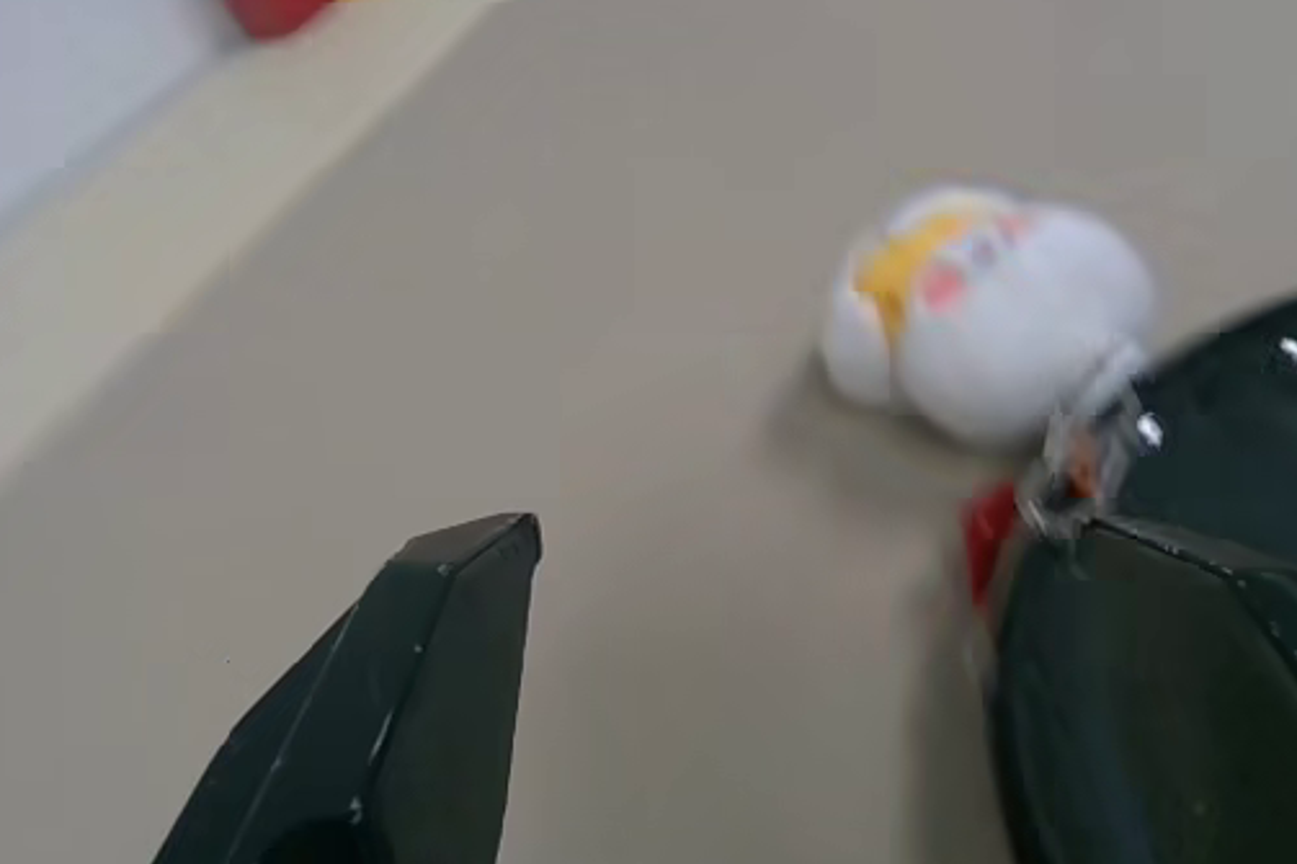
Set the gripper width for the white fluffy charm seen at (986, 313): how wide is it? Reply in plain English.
The breadth of the white fluffy charm seen at (986, 313) is about 2.5 inches.
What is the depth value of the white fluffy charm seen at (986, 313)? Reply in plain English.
Looking through the camera, the white fluffy charm seen at (986, 313) is about 7.8 inches away.
